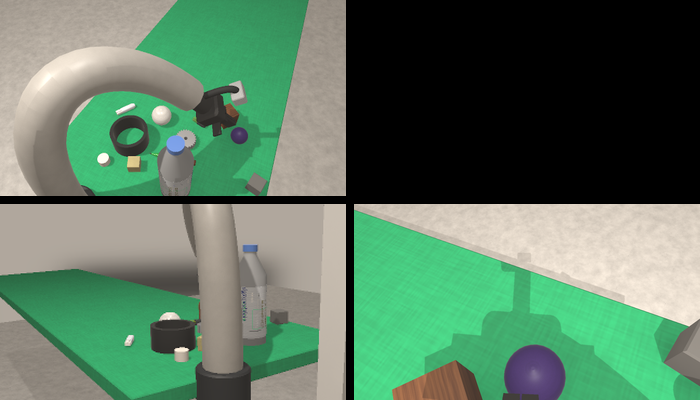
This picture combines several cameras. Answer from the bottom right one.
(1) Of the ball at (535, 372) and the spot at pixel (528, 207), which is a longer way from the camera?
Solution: The spot at pixel (528, 207) sits farther back.
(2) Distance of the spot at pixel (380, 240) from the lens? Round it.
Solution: Maybe 27 cm.
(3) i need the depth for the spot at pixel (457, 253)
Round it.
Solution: Depth: 25 cm.
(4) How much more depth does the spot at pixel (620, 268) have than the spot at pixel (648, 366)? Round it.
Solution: The spot at pixel (620, 268) sits 110 cm further back.
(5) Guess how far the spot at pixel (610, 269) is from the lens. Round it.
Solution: I'd say 128 cm.
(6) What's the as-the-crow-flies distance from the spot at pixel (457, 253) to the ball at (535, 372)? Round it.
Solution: Close to 17 cm.
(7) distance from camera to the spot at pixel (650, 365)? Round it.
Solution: I'd estimate 18 cm.
